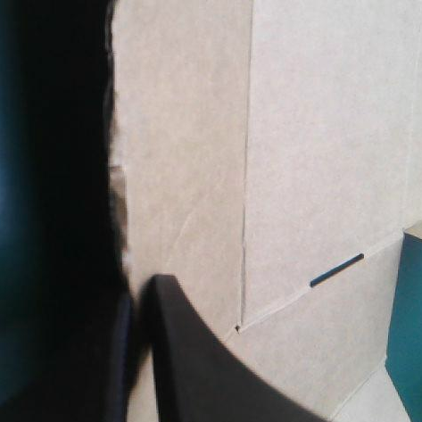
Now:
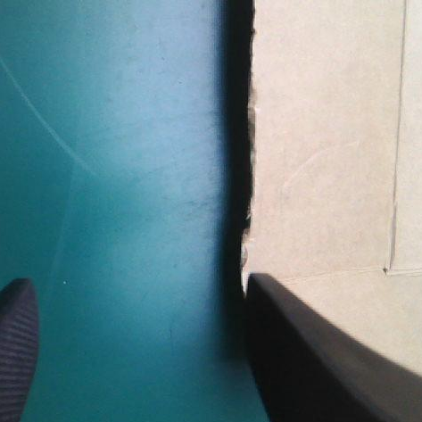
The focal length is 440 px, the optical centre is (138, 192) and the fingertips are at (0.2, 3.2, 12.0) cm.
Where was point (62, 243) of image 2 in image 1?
out of view
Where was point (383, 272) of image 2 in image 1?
[236, 331]
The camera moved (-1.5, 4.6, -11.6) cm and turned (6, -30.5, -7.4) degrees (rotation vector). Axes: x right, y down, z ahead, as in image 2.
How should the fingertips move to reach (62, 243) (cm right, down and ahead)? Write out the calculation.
Same point in image 1: out of view, so can't triangulate
Depth ≈ 23.5 cm
Right of the camera = (x - centre x) × depth / focal length = (62 - 138) × 23.5 / 440 = -4.1 cm
Down from the camera = (y - centre y) × depth / focal length = (243 - 192) × 23.5 / 440 = 2.7 cm
From the fingertips = (right, down, depth) - fingertips = (-4.1, 2.7, 23.5) - (0.2, 3.2, 12.0) = (-4.3, -0.5, 11.5) cm
Between the fingers? no
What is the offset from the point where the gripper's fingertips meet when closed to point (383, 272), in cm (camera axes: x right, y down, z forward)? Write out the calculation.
Same point in image 1: (236, 331)
Lens distortion: small
With the camera's turn undone = (236, 331) rotated by (-6, 30.5, 7.4) degrees = (529, 476)
Parallax in y = 476 - 272 = 204 px
Pixels from centre = 476 - 192 = 284 px
Depth = (focal length × move down - pixels from centre × move ahead) / parallax = (440 × 4.6 - 284 × (-11.6)) / 204 = (2024 - (-3294.4)) / 204 = 5318.4 / 204 = 26.1 cm
Right of the camera ≈ 14.4 cm
Down from the camera ≈ 4.7 cm
From the fingertips = (right, down, depth) - fingertips = (14.4, 4.7, 26.1) - (0.2, 3.2, 12.0) = (14.2, 1.5, 14.1) cm
Between the fingers? no
